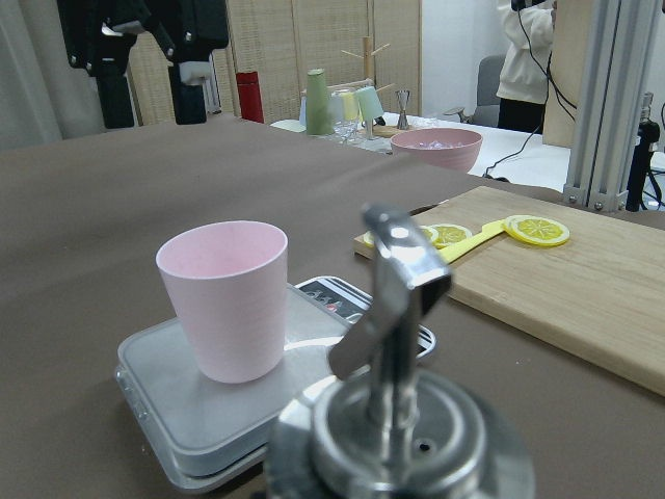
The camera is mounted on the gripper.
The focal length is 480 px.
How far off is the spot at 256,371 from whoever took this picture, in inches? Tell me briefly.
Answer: The spot at 256,371 appears at a camera distance of 11.6 inches.
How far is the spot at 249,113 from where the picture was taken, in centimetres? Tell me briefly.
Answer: The spot at 249,113 sits 140.8 centimetres from the camera.
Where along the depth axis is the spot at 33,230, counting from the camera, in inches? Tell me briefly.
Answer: Measured from the camera, the spot at 33,230 is 26.7 inches away.
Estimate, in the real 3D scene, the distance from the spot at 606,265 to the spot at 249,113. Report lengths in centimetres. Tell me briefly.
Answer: Measured in 3D, the distance from the spot at 606,265 to the spot at 249,113 is 115.9 centimetres.
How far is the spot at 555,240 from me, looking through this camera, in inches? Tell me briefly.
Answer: Seen from the camera, the spot at 555,240 lies at a depth of 19.1 inches.
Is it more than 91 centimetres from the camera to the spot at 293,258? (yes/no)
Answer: no
